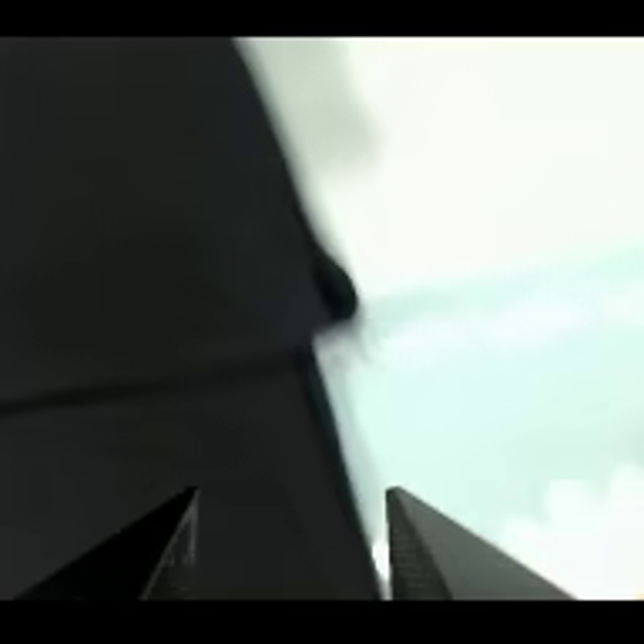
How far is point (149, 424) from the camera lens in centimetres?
30.7

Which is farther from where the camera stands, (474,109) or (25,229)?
(25,229)

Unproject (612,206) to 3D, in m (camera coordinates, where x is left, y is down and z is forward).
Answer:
(-0.074, -0.030, 0.203)

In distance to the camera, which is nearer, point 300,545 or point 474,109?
point 474,109

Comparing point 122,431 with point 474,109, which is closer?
point 474,109

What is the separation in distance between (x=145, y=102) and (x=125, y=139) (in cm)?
1.6

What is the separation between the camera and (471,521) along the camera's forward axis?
263 millimetres

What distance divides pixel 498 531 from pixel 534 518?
1.5cm

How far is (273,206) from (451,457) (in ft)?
0.331

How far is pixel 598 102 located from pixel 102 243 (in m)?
0.170

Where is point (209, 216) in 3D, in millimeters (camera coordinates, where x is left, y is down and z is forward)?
(37, -35, 254)

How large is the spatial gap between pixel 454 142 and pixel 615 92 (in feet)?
0.134

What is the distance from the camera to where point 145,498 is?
0.328m

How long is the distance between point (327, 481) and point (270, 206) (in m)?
0.105

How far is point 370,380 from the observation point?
25.6cm

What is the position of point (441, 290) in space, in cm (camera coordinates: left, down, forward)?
(-3.5, -0.9, 23.2)

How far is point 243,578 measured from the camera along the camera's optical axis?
0.326 m

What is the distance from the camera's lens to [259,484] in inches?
11.71

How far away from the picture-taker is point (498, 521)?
0.259 m

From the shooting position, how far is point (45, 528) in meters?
0.362

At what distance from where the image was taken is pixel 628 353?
8.53 inches
